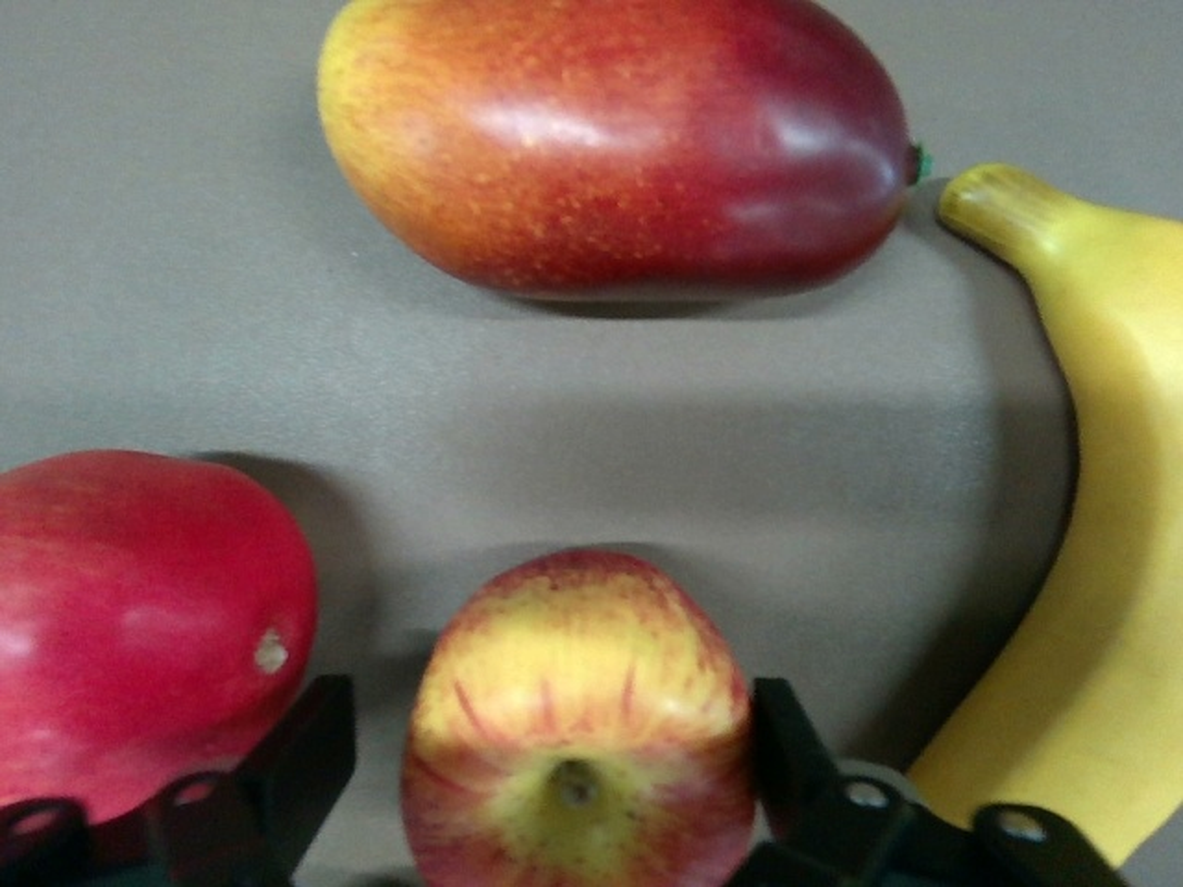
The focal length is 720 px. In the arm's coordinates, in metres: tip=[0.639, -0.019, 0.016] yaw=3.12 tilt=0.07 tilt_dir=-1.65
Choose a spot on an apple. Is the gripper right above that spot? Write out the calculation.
Apple: pixel (575, 740)
Going straight down, the gripper lands at: (552, 722)
Offset right in the picture ≈ 0.007 m
Offset up in the picture ≈ 0.013 m, ignoring height (the point only appears below the landing spot because of the viewpoint)
Picture right, in the arm's axes = (cos(yaw), sin(yaw)) = (cos(3.12), sin(3.12)) = (-1.000, 0.022)
Picture up, in the arm's axes = (-sin(yaw), cos(yaw)) = (-0.022, -1.000)
Move = offset right × picture right + offset up × picture up = 0.007 × (-1.000, 0.022) + 0.013 × (-0.022, -1.000) = (-0.007, -0.013) m
New position = tip + move = (0.639, -0.019) + (-0.007, -0.013) = (0.632, -0.032) m
Distance to move = √((-0.007)² + (-0.013)²) = 0.015 m
Lined up (within 0.02 m)? 0.015 < 0.02, so yes
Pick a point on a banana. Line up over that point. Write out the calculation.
Banana: pixel (1091, 557)
Going straight down, the gripper lands at: (552, 722)
Offset right in the picture ≈ 0.125 m
Offset up in the picture ≈ 0.035 m
Picture right, in the arm's axes = (cos(yaw), sin(yaw)) = (cos(3.12), sin(3.12)) = (-1.000, 0.022)
Picture up, in the arm's axes = (-sin(yaw), cos(yaw)) = (-0.022, -1.000)
Move = offset right × picture right + offset up × picture up = 0.125 × (-1.000, 0.022) + 0.035 × (-0.022, -1.000) = (-0.126, -0.032) m
New position = tip + move = (0.639, -0.019) + (-0.126, -0.032) = (0.513, -0.051) m
Distance to move = √((-0.126)² + (-0.032)²) = 0.130 m
Already lined up (within 0.02 m)? 0.130 ≥ 0.02, so no
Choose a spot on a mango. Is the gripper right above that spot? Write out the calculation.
Mango: pixel (618, 139)
Going straight down, the gripper lands at: (552, 722)
Offset right in the picture ≈ 0.016 m
Offset up in the picture ≈ 0.116 m
Picture right, in the arm's axes = (cos(yaw), sin(yaw)) = (cos(3.12), sin(3.12)) = (-1.000, 0.022)
Picture up, in the arm's axes = (-sin(yaw), cos(yaw)) = (-0.022, -1.000)
Move = offset right × picture right + offset up × picture up = 0.016 × (-1.000, 0.022) + 0.116 × (-0.022, -1.000) = (-0.019, -0.116) m
New position = tip + move = (0.639, -0.019) + (-0.019, -0.116) = (0.620, -0.135) m
Distance to move = √((-0.019)² + (-0.116)²) = 0.118 m
Lined up (within 0.02 m)? 0.118 ≥ 0.02, so no
